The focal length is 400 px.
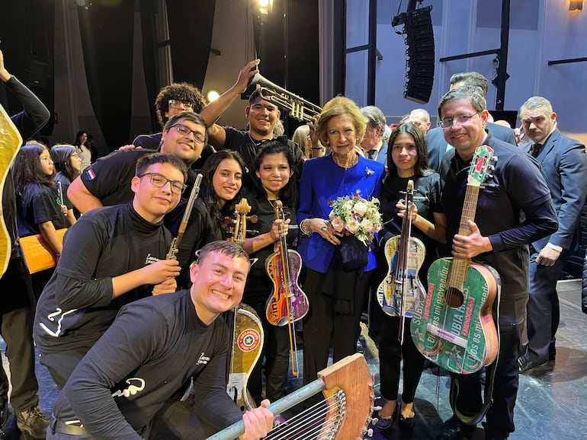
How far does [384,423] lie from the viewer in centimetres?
248

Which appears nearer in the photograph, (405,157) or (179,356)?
(179,356)

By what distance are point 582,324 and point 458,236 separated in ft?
10.3

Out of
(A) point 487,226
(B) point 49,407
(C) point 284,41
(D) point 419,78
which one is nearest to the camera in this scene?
(A) point 487,226

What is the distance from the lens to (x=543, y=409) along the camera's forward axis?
8.96 feet

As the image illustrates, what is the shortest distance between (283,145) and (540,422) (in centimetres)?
245

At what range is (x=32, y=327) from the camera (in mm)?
2482

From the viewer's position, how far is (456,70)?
8.23 meters

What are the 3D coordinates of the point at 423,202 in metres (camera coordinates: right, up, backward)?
(0.77, 0.10, -2.36)

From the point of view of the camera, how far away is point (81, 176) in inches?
80.3

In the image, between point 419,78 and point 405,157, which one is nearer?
point 405,157

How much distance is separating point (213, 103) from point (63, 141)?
5.30 meters

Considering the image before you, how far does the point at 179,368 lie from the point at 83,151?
5.94 meters

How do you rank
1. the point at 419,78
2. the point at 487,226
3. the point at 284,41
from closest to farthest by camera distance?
the point at 487,226 < the point at 284,41 < the point at 419,78

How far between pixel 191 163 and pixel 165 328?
3.50ft

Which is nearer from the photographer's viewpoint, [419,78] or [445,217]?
[445,217]

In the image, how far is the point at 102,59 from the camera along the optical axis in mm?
6121

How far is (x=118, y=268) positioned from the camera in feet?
5.65

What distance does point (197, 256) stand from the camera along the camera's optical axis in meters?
2.08

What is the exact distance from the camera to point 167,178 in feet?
5.72

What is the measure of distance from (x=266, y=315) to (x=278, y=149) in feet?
3.29

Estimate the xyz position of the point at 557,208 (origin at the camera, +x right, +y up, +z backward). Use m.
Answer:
(2.10, 0.09, -3.18)

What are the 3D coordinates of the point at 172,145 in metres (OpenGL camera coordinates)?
(-0.65, 0.40, -2.14)
